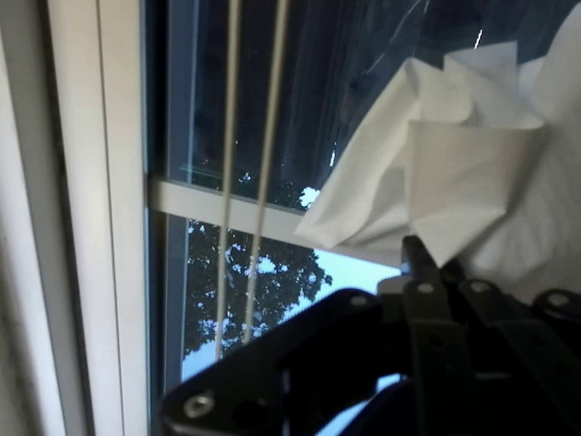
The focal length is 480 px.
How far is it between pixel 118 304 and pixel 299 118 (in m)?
0.125

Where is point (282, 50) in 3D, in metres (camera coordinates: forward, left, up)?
(0.185, 0.003, 0.065)

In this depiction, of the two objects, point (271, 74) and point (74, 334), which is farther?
point (74, 334)

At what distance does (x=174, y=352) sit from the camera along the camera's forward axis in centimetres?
28.5

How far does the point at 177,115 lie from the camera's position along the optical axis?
0.201 meters

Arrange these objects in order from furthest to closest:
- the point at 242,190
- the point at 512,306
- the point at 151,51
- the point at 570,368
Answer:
the point at 242,190
the point at 151,51
the point at 512,306
the point at 570,368

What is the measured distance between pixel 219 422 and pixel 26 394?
0.215m

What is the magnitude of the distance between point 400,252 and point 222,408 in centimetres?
9.7

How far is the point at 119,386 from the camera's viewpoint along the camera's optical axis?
0.879 ft

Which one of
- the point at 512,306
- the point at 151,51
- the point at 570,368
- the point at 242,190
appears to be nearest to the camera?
the point at 570,368

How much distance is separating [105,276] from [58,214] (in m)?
0.037

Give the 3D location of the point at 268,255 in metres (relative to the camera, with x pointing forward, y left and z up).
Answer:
(0.240, 0.011, -0.019)

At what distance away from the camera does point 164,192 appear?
216 millimetres

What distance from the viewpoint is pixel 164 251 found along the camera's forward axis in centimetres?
23.9

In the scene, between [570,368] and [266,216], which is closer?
[570,368]

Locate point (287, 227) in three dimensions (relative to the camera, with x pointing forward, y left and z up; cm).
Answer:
(22.4, 0.1, -0.5)

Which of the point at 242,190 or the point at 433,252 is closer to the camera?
the point at 433,252

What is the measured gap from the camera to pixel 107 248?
22.0 centimetres

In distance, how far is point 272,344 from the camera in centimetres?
10.3

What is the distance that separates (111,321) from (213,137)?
0.108m

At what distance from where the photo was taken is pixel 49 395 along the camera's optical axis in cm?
25.3

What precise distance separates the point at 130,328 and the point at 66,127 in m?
0.104

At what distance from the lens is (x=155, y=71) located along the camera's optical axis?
0.188 m
